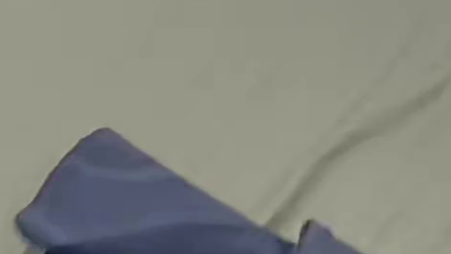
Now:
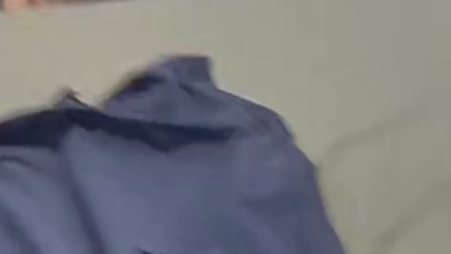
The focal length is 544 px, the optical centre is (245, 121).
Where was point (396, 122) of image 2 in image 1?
[413, 105]
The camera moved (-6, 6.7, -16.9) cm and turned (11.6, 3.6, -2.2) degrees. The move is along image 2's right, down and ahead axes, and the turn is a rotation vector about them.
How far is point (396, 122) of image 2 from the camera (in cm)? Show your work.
Match in image 1: (413, 105)
Lens distortion: too large to triangulate
Depth ≈ 53.6 cm
